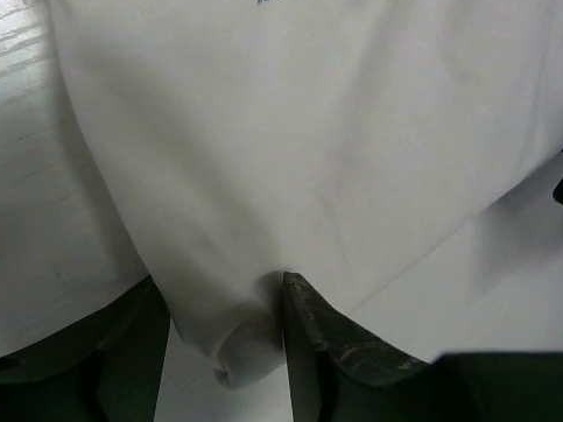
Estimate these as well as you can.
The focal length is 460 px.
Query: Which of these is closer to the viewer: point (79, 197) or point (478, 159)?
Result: point (79, 197)
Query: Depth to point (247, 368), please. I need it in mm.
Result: 156 mm
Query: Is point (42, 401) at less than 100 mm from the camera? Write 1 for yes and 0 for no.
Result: 1
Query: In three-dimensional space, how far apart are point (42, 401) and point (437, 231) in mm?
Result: 184 mm
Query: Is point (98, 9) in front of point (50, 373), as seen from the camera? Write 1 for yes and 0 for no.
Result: 0
